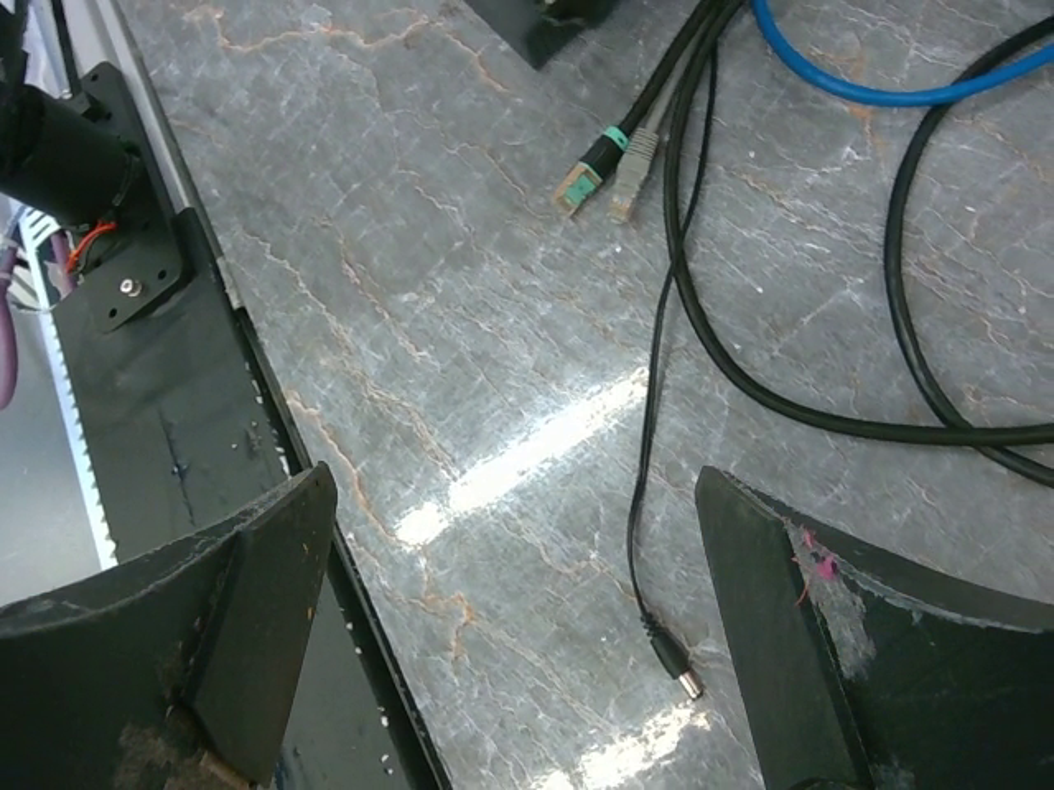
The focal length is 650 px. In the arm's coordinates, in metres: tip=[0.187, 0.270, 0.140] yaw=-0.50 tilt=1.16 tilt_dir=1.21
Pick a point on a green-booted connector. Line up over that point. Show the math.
Green-booted connector: pixel (601, 157)
Going straight down, the gripper lands at: (615, 523)
Error right in the picture ~ 0.005 m, ignoring height (the point only appears left of the landing spot because of the viewpoint)
Error up in the picture ~ 0.162 m
Picture right, in the arm's axes = (cos(yaw), sin(yaw)) = (cos(-0.50), sin(-0.50)) = (0.878, -0.479)
Picture up, in the arm's axes = (-sin(yaw), cos(yaw)) = (0.479, 0.878)
Move = error right * picture right + error up * picture up = 0.005 * (0.878, -0.479) + 0.162 * (0.479, 0.878) = (0.082, 0.140) m
Goal = tip + move = (0.187, 0.270) + (0.082, 0.140) = (0.269, 0.410) m
Length of the move = sqrt(0.082**2 + 0.140**2) = 0.162 m
Lined up before moving (within 0.02 m)? 0.162 >= 0.02, so no
